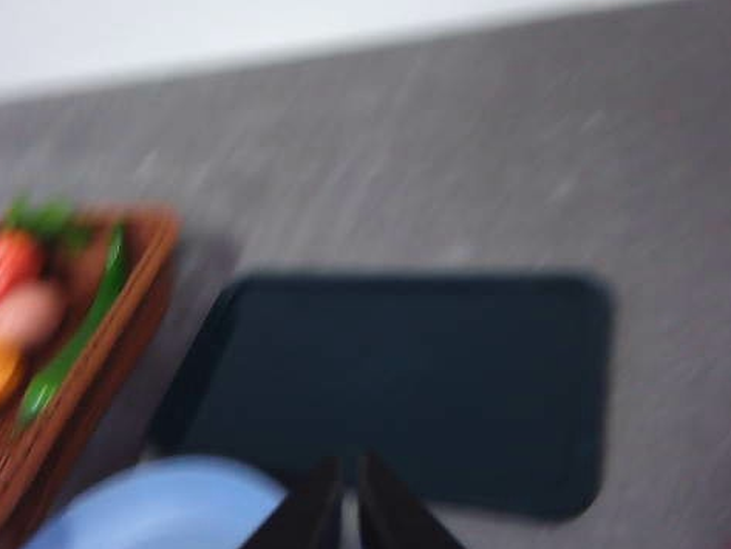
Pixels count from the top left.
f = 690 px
| camera depth of the surface at 141,375 | 479 mm |
| camera range to the surface at 643,6 | 640 mm |
| foreground pick, the surface at 16,112 vs the surface at 555,432 | The surface at 555,432 |
| shallower of the surface at 175,395 and the surface at 584,109 | The surface at 175,395 |
